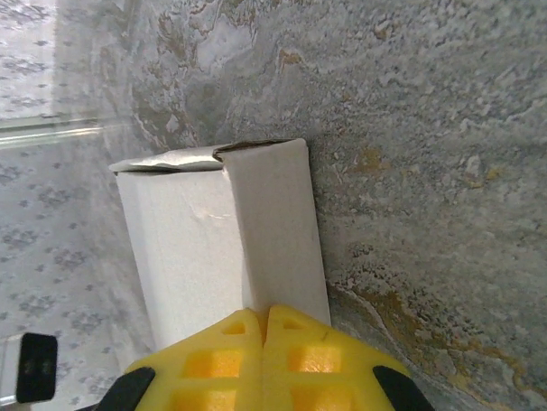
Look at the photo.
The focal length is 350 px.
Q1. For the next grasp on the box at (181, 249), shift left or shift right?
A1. Left.

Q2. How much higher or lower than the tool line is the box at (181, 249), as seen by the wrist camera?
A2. Up by 4 mm.

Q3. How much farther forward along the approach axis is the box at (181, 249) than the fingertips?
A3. 31 mm.

